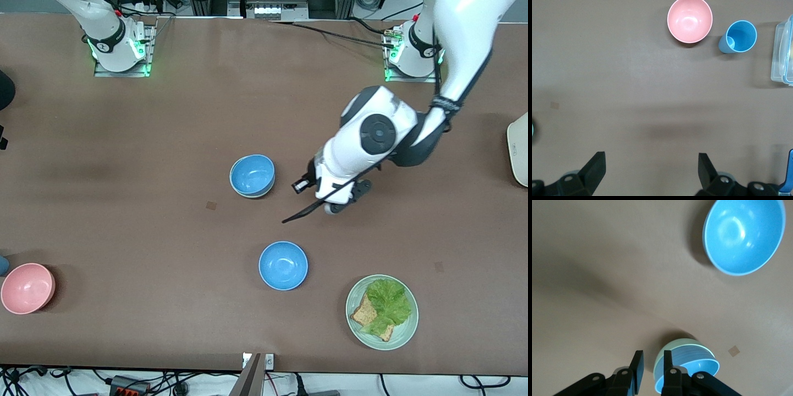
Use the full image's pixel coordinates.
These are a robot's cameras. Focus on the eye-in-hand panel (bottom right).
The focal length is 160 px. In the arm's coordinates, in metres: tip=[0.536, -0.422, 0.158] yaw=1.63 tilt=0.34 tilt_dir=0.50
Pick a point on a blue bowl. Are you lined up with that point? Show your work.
Blue bowl: pixel (693, 365)
Where the gripper would land: (645, 299)
Error right in the image ≈ 0.091 m
Error up in the image ≈ -0.143 m
Image right, in the arm's axes = (cos(yaw), sin(yaw)) = (cos(1.63), sin(1.63)) = (-0.059, 0.998)
Image up, in the arm's axes = (-sin(yaw), cos(yaw)) = (-0.998, -0.059)
Move = error right × image right + error up × image up = 0.091 × (-0.059, 0.998) + (-0.143) × (-0.998, -0.059) = (0.137, 0.099) m
New position = tip + move = (0.536, -0.422) + (0.137, 0.099) = (0.673, -0.323) m
Distance to move = √(0.137² + 0.099²) = 0.169 m
Lined up (within 0.02 m)? 0.169 ≥ 0.02, so no
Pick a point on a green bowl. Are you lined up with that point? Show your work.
Green bowl: pixel (680, 344)
Where the gripper would land: (645, 299)
Error right in the image ≈ 0.061 m
Error up in the image ≈ -0.080 m
Image right, in the arm's axes = (cos(yaw), sin(yaw)) = (cos(1.63), sin(1.63)) = (-0.059, 0.998)
Image up, in the arm's axes = (-sin(yaw), cos(yaw)) = (-0.998, -0.059)
Move = error right × image right + error up × image up = 0.061 × (-0.059, 0.998) + (-0.080) × (-0.998, -0.059) = (0.076, 0.066) m
New position = tip + move = (0.536, -0.422) + (0.076, 0.066) = (0.612, -0.356) m
Distance to move = √(0.076² + 0.066²) = 0.101 m
Lined up (within 0.02 m)? 0.101 ≥ 0.02, so no
